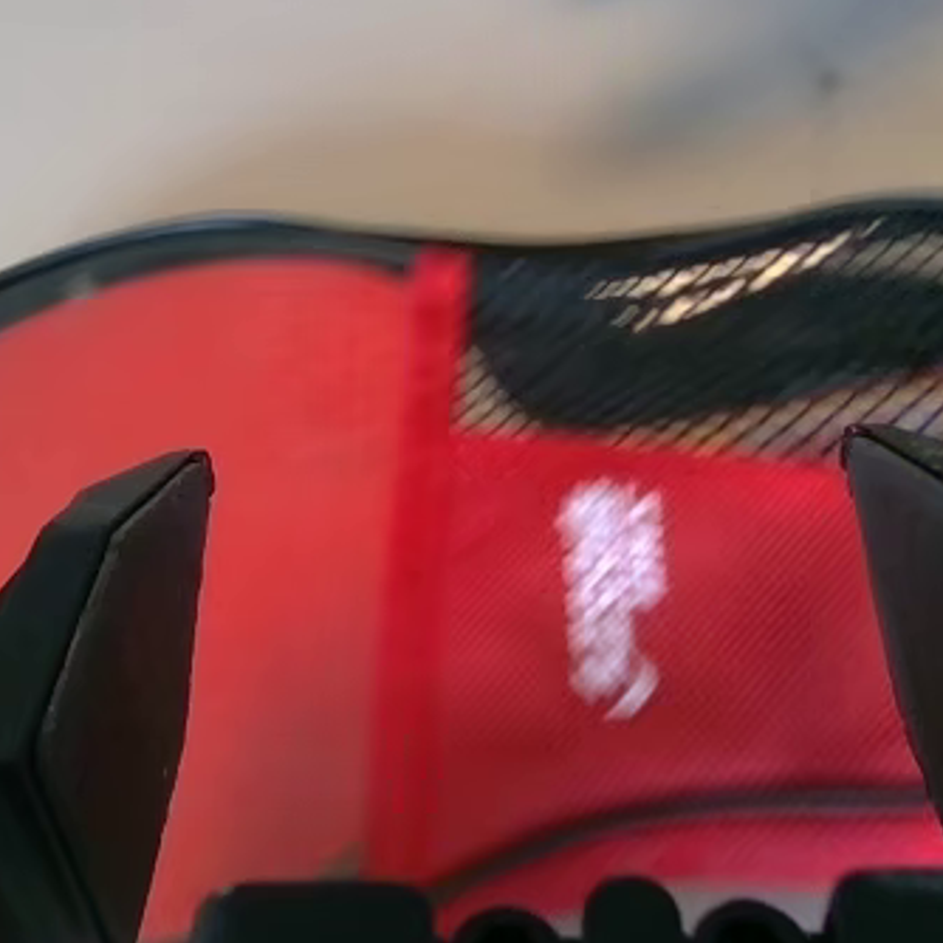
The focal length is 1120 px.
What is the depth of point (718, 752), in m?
0.179
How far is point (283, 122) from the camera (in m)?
0.328
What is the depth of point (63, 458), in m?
0.247
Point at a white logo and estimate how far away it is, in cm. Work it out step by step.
Position in the image: (608, 520)
Endpoints: (569, 602), (663, 597)
Size in pixels = sqrt((663 - 569)^2 + (602 - 597)^2) = 94 px
True size ≈ 1.6 cm
Distance = focal length * true size / size in pixels = 1120 * 1.6 / 94 = 19.1 cm
